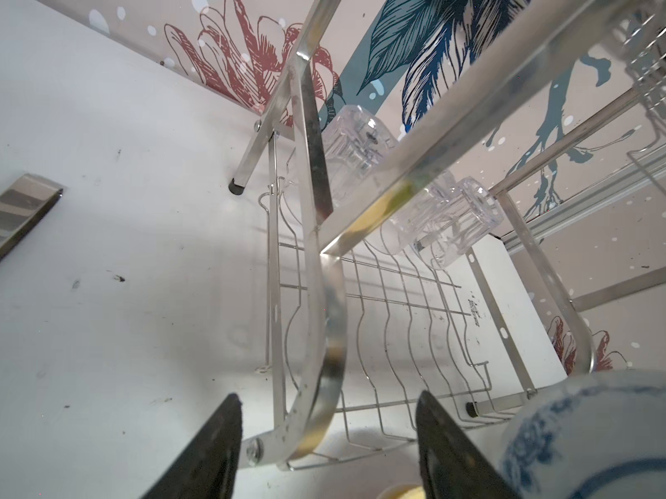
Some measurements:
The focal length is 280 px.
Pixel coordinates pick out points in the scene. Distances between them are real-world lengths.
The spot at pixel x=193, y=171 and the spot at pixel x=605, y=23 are 30.1 cm apart.
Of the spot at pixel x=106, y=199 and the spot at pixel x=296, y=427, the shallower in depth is the spot at pixel x=296, y=427.
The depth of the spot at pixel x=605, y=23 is 6.1 cm.
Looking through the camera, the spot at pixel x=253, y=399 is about 21.8 cm away.
